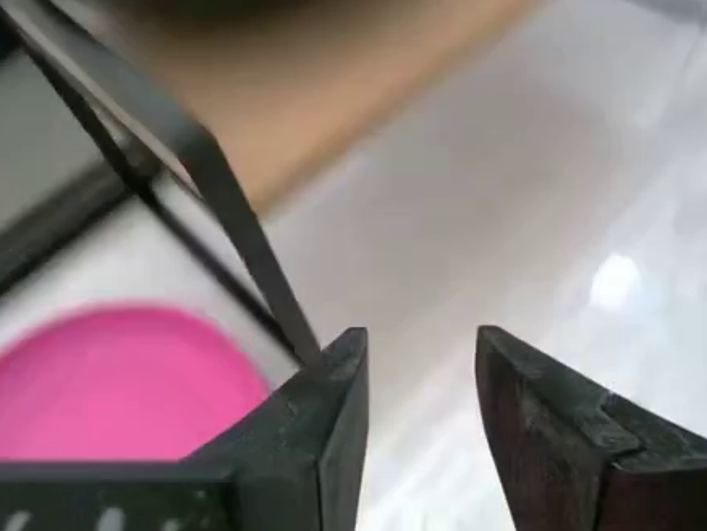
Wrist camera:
Operator: Looking at this photo, is the surface at (x=39, y=238) or the surface at (x=355, y=407) farther from where the picture was taken?
Robot: surface at (x=39, y=238)
Operator: Which of these is closer to the viewer: the surface at (x=207, y=420) or the surface at (x=654, y=118)?
Robot: surface at (x=207, y=420)
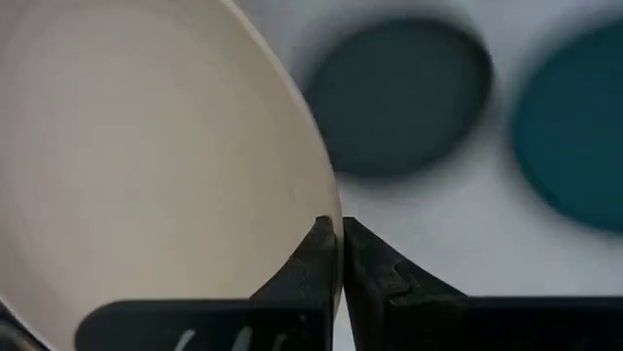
Operator: Looking at this photo, is the surface at (x=459, y=34) or the surface at (x=231, y=273) farther from where the picture was taken?
Robot: surface at (x=459, y=34)
Operator: Which of these is closer to the viewer: the surface at (x=389, y=102) or the surface at (x=61, y=64)?
Robot: surface at (x=61, y=64)
